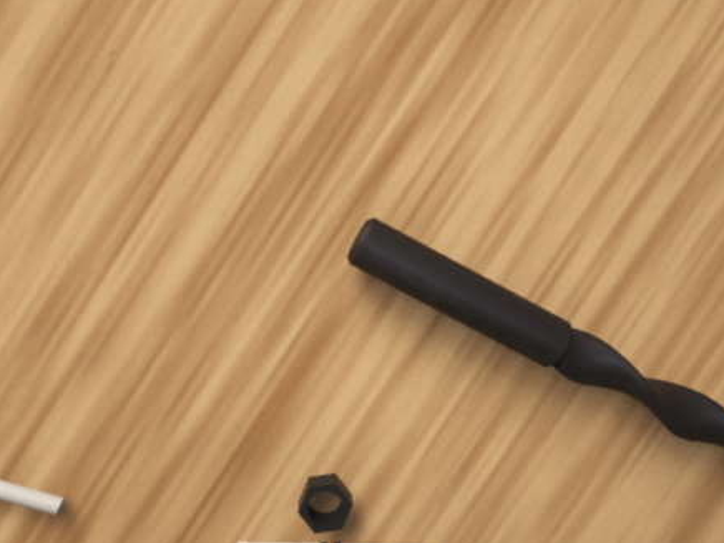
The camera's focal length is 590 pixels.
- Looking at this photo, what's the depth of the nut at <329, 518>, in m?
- I'd estimate 0.121 m.
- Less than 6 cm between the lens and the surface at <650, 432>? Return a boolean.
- false
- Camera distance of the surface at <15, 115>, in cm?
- 11.2 cm.
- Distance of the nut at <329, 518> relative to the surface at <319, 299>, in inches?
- Looks like 1.8 in.
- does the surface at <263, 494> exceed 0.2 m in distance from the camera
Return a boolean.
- false
